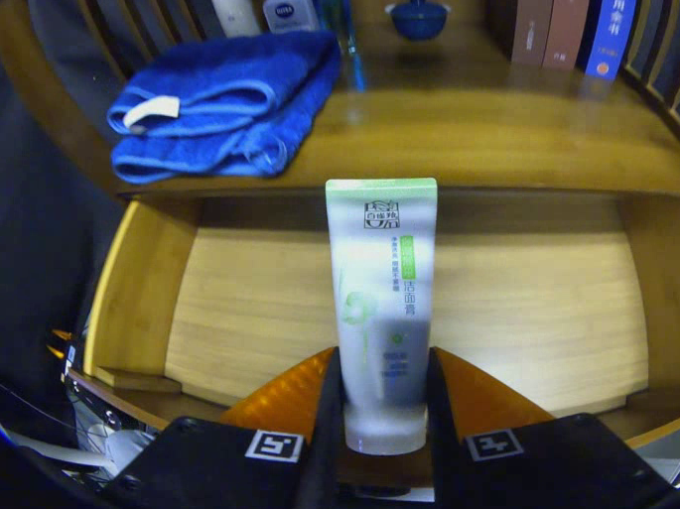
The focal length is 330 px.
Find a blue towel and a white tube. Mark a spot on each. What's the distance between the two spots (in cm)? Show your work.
Blue towel: at (240, 141), depth ~ 20.1 cm
White tube: at (381, 210), depth ~ 11.6 cm
Difference across the image ~ 11.6 cm
Depth difference = 20.1 - 11.6 = 8.5 cm
Straight-line distance = sqrt(difference across the image**2 + depth difference**2) = sqrt(11.6**2 + 8.5**2) = 14.4 cm
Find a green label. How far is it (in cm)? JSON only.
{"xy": [407, 240], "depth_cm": 11.8}
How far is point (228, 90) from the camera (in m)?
0.19
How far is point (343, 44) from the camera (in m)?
0.31
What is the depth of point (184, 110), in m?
0.20
